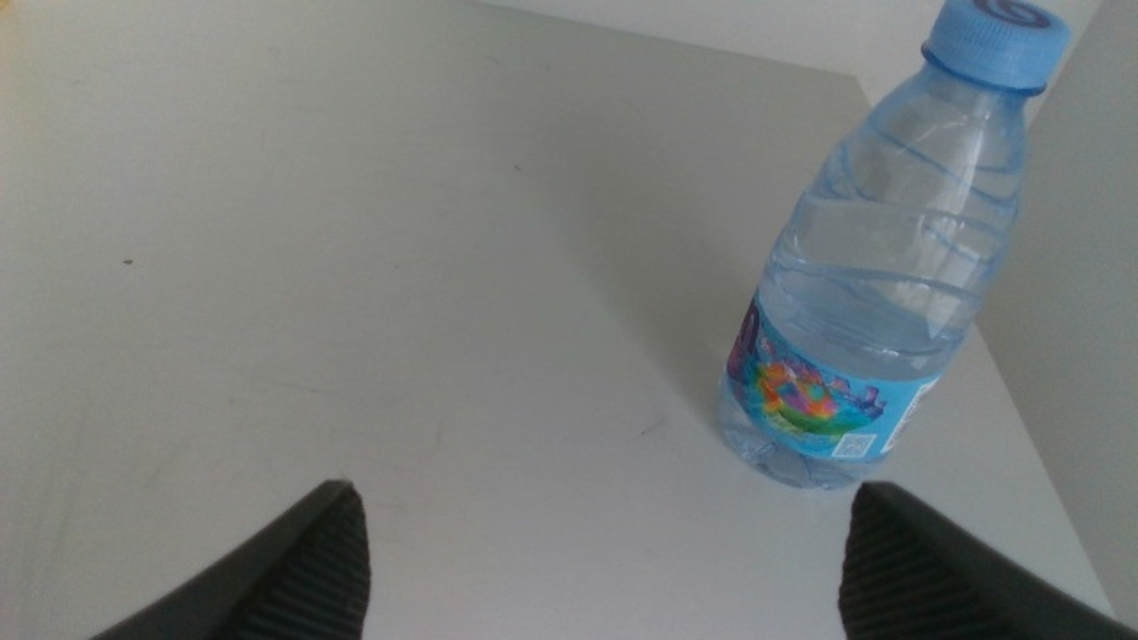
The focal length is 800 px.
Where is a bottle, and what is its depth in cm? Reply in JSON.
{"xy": [891, 246], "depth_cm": 22.8}
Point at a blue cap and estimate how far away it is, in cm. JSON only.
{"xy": [998, 41], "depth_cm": 19.6}
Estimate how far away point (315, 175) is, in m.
0.382
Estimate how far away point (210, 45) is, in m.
0.455
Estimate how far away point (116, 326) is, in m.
0.290
